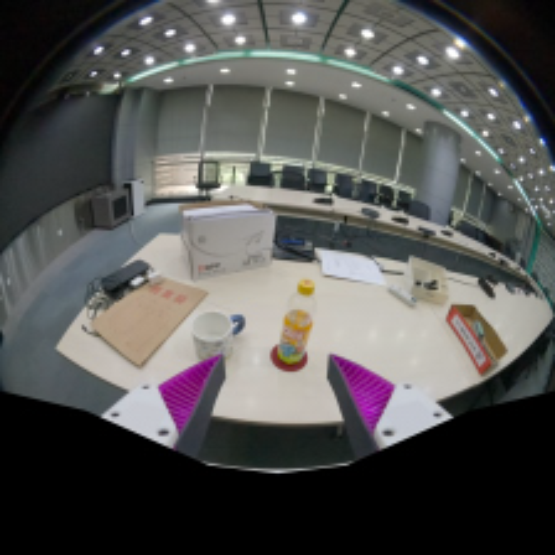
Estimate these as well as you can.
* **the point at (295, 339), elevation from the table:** 10cm.
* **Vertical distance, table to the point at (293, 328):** 13cm.
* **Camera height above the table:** 42cm.
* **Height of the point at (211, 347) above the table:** 6cm.
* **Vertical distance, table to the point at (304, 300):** 19cm.
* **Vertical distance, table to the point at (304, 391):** 0cm.
